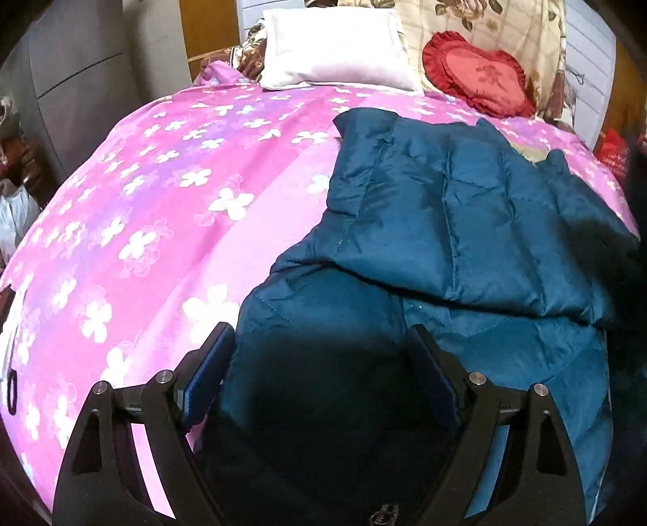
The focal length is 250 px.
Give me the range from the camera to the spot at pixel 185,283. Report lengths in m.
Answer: about 0.156 m
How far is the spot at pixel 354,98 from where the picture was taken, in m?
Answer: about 0.425 m
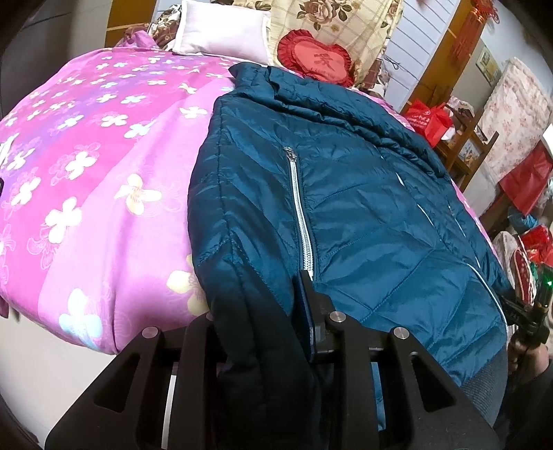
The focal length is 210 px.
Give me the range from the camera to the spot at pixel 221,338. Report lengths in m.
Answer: about 0.070 m
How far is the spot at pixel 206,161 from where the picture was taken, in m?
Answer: about 0.150 m
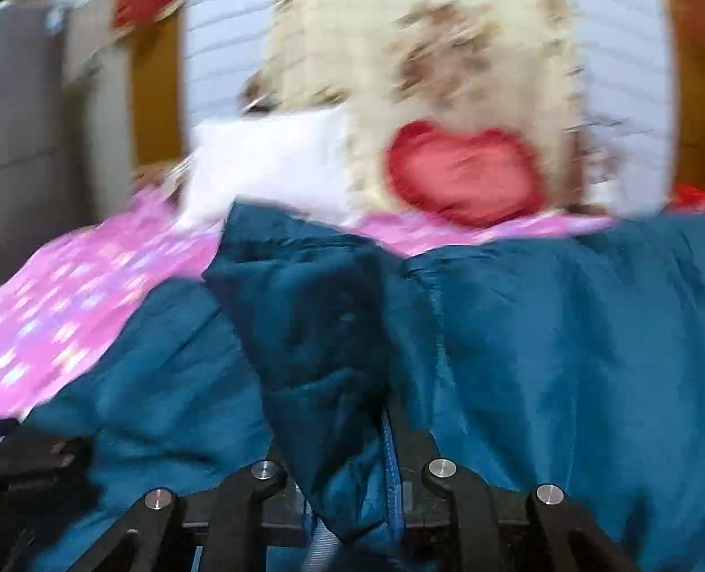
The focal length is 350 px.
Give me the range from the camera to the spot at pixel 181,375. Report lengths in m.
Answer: about 0.257 m
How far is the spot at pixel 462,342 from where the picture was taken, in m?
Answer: about 0.138 m
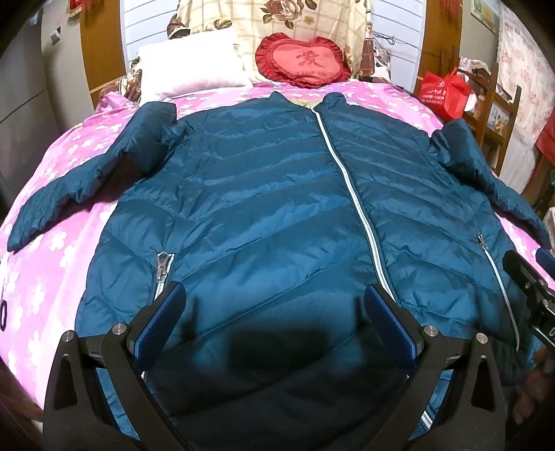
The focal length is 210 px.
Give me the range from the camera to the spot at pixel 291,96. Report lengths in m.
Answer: about 0.548 m
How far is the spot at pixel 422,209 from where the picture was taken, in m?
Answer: about 0.185 m
